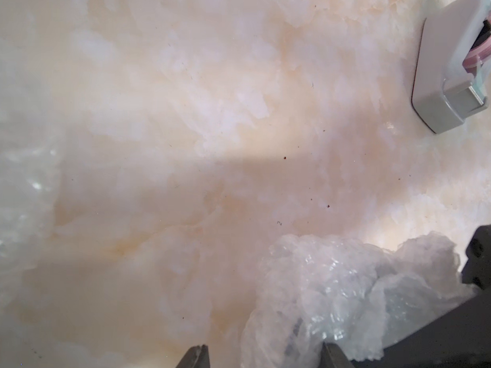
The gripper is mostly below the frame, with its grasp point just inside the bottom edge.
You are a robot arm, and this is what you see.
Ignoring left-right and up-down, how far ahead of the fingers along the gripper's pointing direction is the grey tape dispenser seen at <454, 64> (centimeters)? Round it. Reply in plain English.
Depth-wise, along the approach, the grey tape dispenser seen at <454, 64> lies in front of the fingers by 20 cm.
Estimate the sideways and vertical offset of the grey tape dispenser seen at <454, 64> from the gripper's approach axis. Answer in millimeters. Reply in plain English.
To center the grey tape dispenser seen at <454, 64> on the tool axis, the gripper moves 169 mm to the right and 92 mm up.
